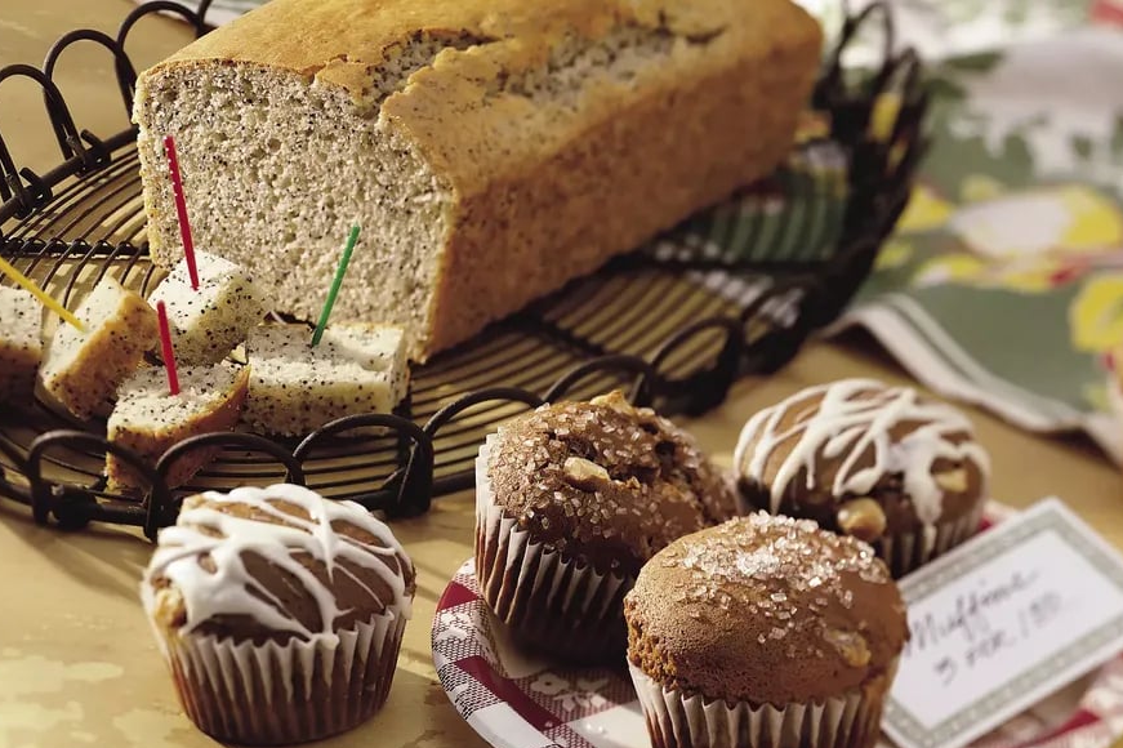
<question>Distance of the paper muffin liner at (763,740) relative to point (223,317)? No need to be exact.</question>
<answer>The direct distance between point (223,317) and the paper muffin liner at (763,740) works out to 17 centimeters.</answer>
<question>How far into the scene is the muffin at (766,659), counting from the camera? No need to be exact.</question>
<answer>The distance between the camera and the muffin at (766,659) comes out to 59 centimeters.</answer>
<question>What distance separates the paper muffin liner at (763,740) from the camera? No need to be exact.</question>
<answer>Relative to the camera, the paper muffin liner at (763,740) sits at a depth of 60 centimeters.</answer>
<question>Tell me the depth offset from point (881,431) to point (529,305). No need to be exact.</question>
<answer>The distance from the camera to point (529,305) minus the distance to point (881,431) comes out to 11 centimeters.</answer>
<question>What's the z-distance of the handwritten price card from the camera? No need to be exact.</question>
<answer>The distance between the lens and the handwritten price card is 67 centimeters.</answer>
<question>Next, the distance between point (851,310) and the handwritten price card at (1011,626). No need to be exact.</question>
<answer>A string stretched from point (851,310) to the handwritten price card at (1011,626) would measure 19 centimeters.</answer>
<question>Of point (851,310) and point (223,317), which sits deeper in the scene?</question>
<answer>Comparing how far point (851,310) and point (223,317) are from the camera, the farther is point (851,310).</answer>
